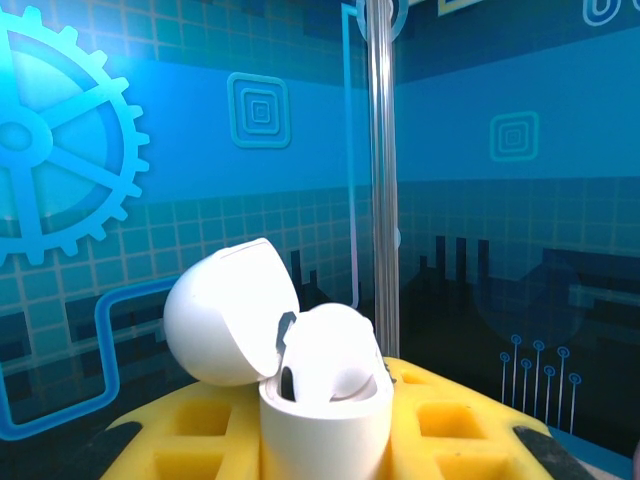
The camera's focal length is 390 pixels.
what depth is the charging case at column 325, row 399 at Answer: 0.058 metres.
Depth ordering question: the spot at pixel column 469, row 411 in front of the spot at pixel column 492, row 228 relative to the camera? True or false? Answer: True.
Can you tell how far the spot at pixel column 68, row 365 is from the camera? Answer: 0.481 metres.
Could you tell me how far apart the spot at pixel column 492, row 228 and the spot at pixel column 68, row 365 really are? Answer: 0.667 metres.
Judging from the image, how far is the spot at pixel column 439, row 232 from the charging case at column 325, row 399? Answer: 0.734 metres.
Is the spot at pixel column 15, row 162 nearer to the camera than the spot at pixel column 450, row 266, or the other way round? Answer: The spot at pixel column 15, row 162.
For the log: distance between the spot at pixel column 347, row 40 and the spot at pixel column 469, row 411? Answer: 0.796 metres.
